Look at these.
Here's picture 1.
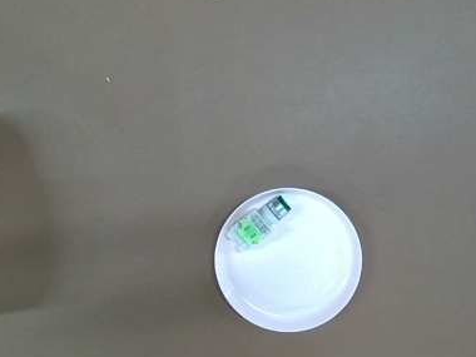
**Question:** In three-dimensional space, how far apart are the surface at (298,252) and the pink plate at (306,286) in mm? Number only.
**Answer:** 45

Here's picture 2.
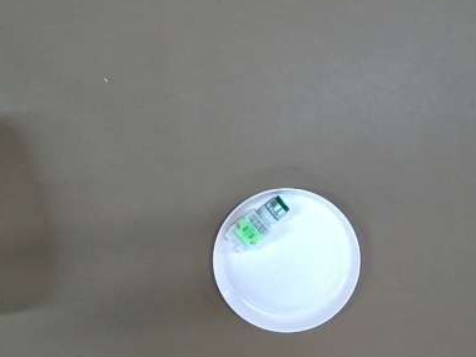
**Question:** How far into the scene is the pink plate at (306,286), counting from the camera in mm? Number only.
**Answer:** 613

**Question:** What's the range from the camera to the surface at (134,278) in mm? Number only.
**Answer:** 639

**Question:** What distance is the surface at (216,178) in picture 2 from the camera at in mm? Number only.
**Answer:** 619

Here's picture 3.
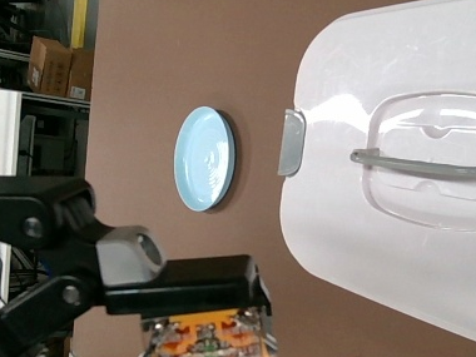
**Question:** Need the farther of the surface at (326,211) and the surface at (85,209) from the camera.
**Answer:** surface at (326,211)

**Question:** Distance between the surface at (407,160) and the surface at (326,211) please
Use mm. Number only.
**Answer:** 95

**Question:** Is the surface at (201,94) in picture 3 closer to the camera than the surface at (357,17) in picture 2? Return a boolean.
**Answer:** False

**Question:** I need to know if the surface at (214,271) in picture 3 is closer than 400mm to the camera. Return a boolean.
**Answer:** True

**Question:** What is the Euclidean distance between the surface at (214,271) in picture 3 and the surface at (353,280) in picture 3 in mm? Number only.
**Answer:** 257

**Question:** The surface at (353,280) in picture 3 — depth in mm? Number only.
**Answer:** 405

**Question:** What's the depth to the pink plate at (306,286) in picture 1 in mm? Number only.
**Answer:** 613

